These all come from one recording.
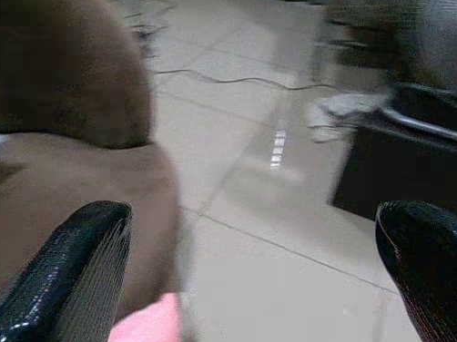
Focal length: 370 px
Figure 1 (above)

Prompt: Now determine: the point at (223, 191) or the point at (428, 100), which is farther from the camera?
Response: The point at (223, 191).

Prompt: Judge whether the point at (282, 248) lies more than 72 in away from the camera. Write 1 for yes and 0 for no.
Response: 0

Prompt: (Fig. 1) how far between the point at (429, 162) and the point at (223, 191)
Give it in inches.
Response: 22.2 in.

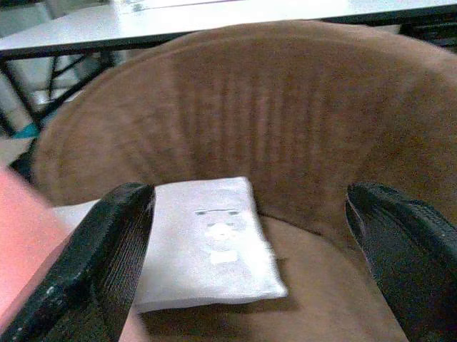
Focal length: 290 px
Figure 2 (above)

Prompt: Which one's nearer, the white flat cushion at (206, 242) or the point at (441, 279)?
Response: The point at (441, 279).

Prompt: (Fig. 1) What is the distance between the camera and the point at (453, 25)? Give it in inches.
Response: 31.1 in.

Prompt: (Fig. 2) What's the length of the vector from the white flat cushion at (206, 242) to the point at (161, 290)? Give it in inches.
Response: 3.5 in.

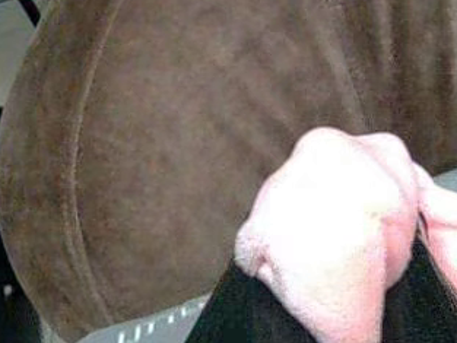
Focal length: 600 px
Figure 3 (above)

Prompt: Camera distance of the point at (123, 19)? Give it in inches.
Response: 17.2 in.

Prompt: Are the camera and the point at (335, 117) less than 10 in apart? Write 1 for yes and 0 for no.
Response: 0

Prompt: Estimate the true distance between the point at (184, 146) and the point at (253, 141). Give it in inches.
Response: 2.3 in.

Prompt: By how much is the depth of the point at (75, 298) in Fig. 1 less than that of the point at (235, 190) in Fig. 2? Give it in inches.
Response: 18.8 in.

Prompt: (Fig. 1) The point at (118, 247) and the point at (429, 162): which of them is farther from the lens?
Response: The point at (429, 162).

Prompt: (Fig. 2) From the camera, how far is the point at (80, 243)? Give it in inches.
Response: 2.4 in.

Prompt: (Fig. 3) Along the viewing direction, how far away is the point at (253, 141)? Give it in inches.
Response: 19.0 in.

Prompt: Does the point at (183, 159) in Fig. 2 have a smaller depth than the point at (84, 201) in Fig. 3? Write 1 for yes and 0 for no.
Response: 0

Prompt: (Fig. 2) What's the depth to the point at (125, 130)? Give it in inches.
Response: 23.9 in.

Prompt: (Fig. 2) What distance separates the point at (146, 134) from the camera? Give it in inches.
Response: 24.5 in.

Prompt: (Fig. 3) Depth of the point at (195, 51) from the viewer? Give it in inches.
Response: 17.6 in.

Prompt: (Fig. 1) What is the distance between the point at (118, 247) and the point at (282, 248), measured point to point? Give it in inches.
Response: 36.9 in.

